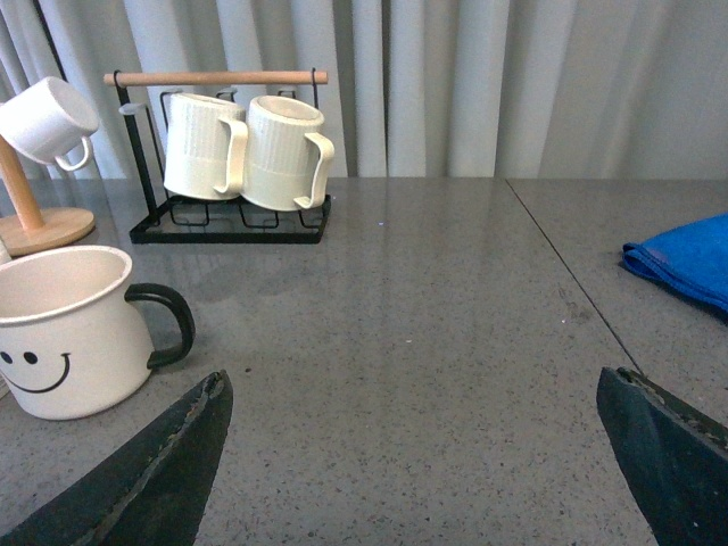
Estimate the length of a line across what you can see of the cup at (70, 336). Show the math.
Real size ≈ 11.7 cm
Edge pixels: (48, 250), (91, 413)
Size in the image = sqrt((91 - 48)^2 + (413 - 250)^2) = 169 px
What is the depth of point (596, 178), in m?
0.735
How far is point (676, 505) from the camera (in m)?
0.078
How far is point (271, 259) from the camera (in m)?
0.477
